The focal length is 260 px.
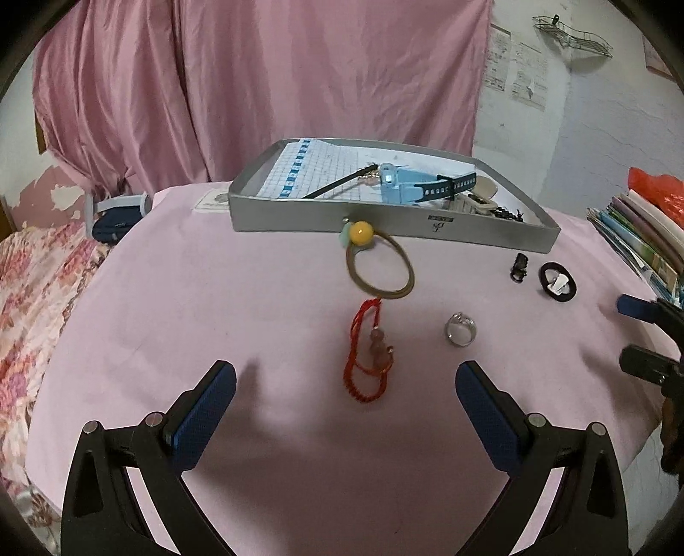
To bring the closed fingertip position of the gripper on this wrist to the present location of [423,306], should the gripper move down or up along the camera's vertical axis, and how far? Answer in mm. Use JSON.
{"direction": "up", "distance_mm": 23}

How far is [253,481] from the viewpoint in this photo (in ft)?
0.276

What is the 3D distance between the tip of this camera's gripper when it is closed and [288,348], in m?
0.030

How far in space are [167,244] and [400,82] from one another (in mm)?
746

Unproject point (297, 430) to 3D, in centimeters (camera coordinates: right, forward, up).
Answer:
(-2.1, 10.4, -6.4)

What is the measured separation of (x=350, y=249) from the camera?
0.636 feet

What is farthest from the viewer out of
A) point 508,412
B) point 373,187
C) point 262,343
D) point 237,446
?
point 373,187

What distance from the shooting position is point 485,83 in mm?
613

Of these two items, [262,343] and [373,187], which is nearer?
[262,343]

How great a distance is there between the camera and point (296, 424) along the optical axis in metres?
0.107

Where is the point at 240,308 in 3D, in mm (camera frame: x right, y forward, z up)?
(-64, 155, -12)

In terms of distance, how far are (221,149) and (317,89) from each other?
33.6cm

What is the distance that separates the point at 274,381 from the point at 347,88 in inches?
31.03

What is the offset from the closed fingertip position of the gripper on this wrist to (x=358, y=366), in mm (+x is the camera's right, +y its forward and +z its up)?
(8, -1, -5)

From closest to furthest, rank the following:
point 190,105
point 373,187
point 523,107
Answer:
point 373,187 < point 190,105 < point 523,107

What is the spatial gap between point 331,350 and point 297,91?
2.594 feet

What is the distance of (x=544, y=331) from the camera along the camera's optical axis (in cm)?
15.3

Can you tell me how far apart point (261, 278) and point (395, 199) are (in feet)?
0.467

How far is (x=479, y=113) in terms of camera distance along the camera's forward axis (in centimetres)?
70.1

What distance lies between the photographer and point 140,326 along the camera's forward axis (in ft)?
0.442

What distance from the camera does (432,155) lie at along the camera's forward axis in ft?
1.279

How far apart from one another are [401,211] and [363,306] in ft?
0.297

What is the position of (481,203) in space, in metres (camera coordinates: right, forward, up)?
(0.148, 0.244, 0.091)

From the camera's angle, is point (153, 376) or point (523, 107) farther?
point (523, 107)

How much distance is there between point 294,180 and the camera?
0.294 metres

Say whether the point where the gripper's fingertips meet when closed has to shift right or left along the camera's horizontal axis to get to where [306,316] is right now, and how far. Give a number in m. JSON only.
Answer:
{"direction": "left", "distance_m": 0.022}

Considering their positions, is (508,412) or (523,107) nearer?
(508,412)
